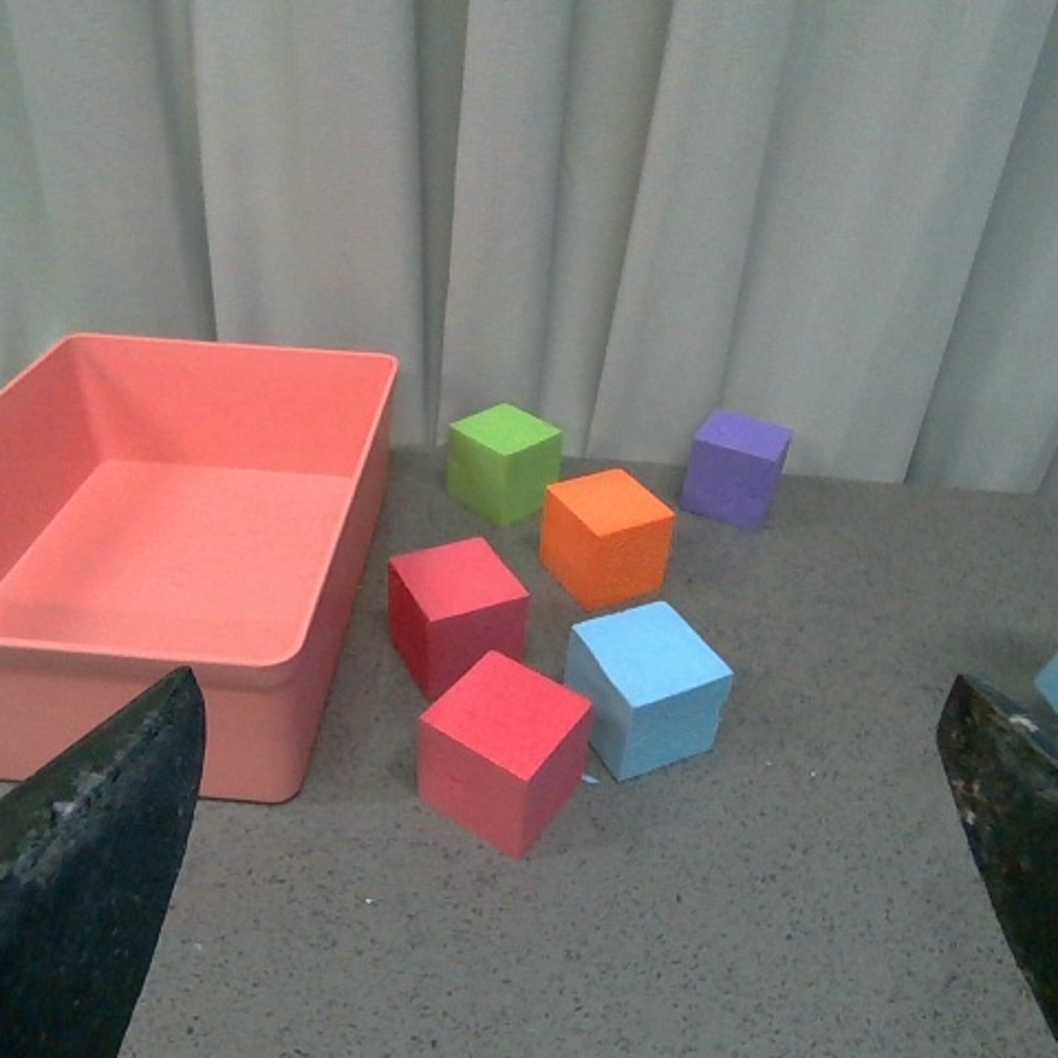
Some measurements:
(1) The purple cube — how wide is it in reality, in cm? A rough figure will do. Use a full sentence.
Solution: The width of the purple cube is 6 cm.
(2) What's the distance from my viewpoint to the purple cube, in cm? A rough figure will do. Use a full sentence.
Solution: The distance between the camera and the purple cube comes out to 63 cm.
